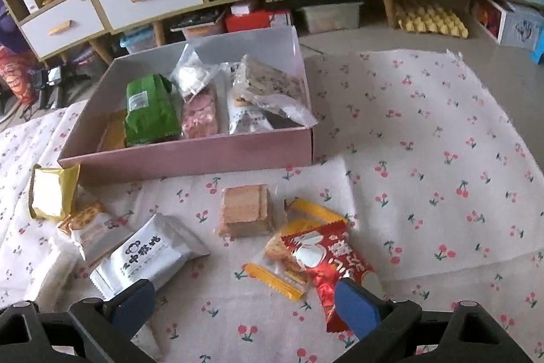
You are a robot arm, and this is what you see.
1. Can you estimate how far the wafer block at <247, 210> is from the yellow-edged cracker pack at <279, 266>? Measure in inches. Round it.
Estimated: 2 inches.
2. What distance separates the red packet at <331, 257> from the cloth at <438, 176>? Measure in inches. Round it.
My estimate is 5 inches.
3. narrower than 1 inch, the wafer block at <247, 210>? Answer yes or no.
no
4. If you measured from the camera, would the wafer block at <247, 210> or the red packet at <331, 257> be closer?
The red packet is nearer.
